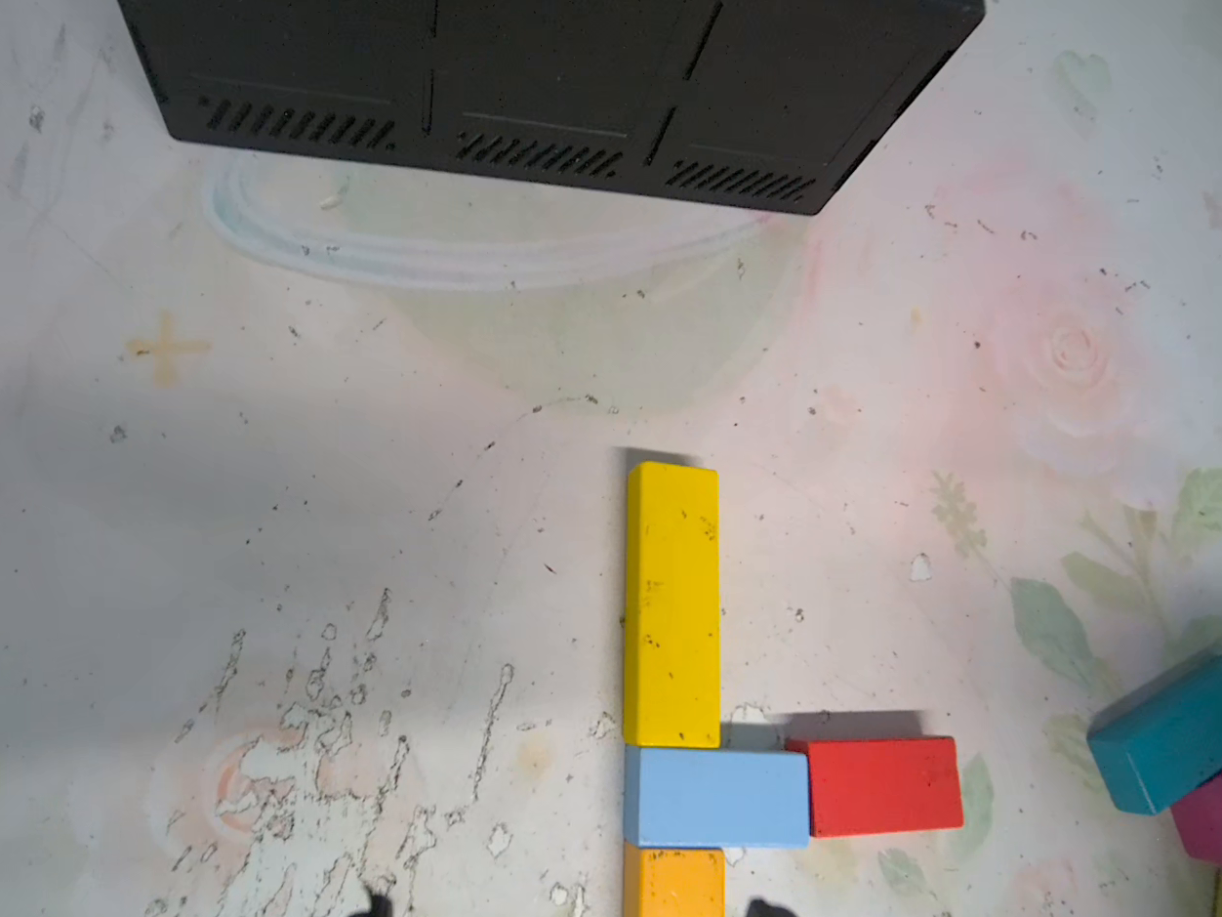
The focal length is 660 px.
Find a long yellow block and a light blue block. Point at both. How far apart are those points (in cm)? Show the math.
Long yellow block: pixel (670, 715), depth ≈ 21.4 cm
Light blue block: pixel (702, 796), depth ≈ 21.1 cm
Offset in the image plane ≈ 2.6 cm
Depth offset = 21.4 - 21.1 = 0.3 cm
Straight-line distance = sqrt(offset in the image plane^2 + depth offset^2) = sqrt(2.6^2 + 0.3^2) = 2.6 cm
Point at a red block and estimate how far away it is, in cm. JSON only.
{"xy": [884, 784], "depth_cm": 22.6}
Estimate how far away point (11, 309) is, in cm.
20.2
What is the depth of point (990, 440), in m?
0.28
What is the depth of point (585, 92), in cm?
21.7
